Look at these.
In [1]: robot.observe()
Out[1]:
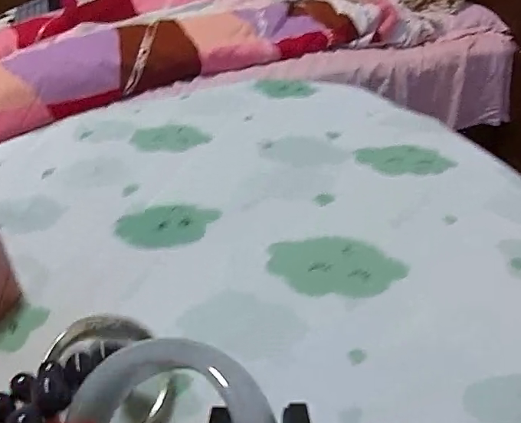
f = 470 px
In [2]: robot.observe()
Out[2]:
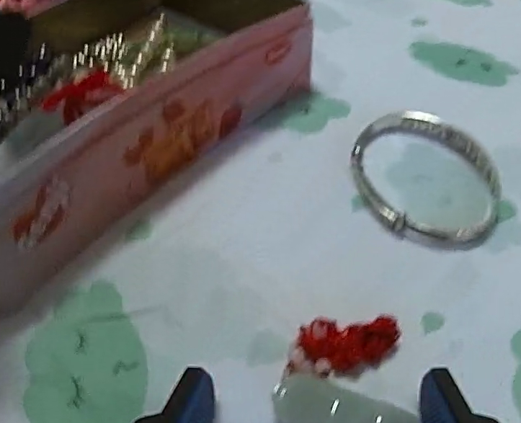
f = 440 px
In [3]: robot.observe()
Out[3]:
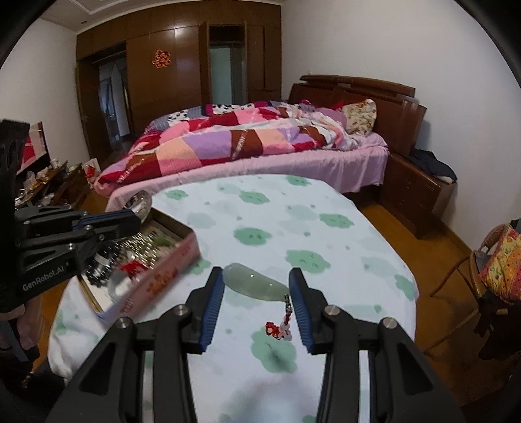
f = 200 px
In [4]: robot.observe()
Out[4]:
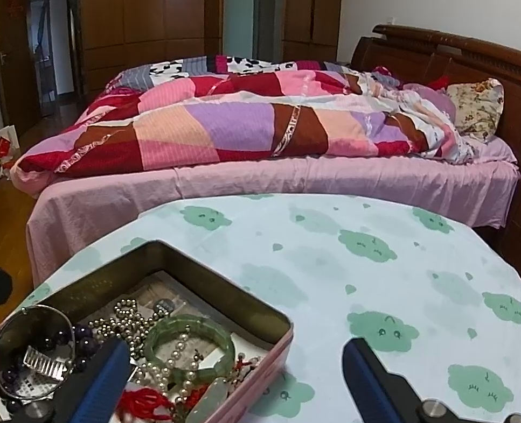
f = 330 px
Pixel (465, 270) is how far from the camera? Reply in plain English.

Approximately 32.4 centimeters.

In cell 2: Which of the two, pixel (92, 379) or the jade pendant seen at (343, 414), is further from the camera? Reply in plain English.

Pixel (92, 379) sits farther back.

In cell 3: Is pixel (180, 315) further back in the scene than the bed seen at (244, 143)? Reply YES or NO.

NO

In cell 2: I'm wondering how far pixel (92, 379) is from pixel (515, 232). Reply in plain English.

About 16.0 centimeters, straight-line.

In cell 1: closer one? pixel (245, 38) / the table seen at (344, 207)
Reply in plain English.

Should be the table seen at (344, 207).

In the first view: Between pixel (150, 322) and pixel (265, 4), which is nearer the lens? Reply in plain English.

Pixel (150, 322) is in front.

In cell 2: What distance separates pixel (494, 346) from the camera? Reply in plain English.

Roughly 12.0 centimeters from the viewpoint.

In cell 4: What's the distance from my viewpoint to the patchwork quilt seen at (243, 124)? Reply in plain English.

Approximately 91.3 centimeters.

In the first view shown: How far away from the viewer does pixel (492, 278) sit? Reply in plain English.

Roughly 21.1 centimeters from the viewpoint.

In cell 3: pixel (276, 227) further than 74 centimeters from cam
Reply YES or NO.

NO

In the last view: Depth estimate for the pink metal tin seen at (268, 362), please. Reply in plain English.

18.0 centimeters.

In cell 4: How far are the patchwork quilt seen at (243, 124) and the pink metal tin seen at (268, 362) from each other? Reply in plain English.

Straight line: 80.7 centimeters.

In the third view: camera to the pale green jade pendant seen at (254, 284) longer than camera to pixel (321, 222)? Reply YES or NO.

NO

